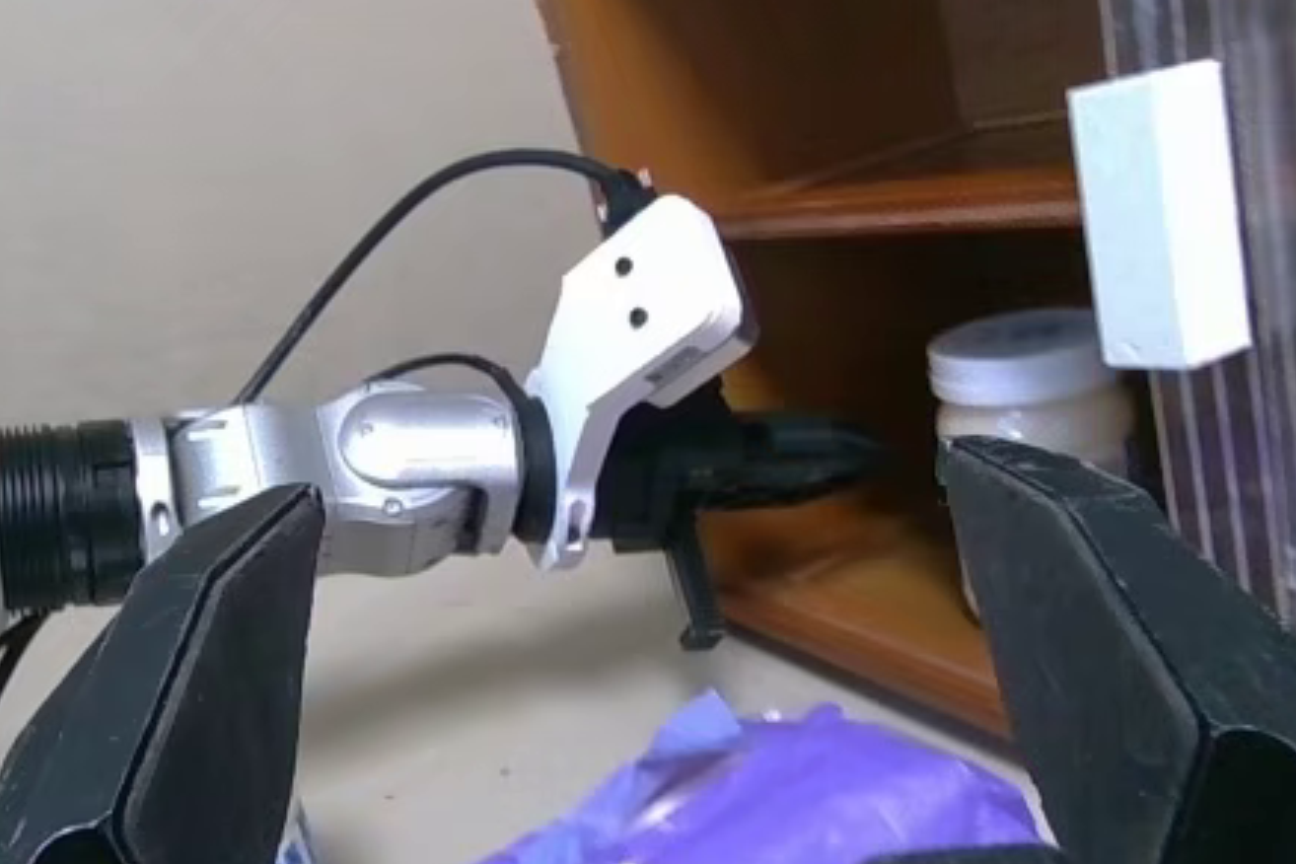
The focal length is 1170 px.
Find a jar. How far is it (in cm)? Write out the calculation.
Pixel: (1022, 374)
Edges: (936, 392), (1128, 392)
Apparent span = 1128 - 936 = 192 px
Physical span ≈ 5.6 cm
Depth = focal length · physical span / apparent span = 1170 · 5.6 / 192 = 34.1 cm
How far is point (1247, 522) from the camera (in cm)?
26.4
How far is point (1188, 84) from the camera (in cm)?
23.2
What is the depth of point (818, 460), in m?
0.399
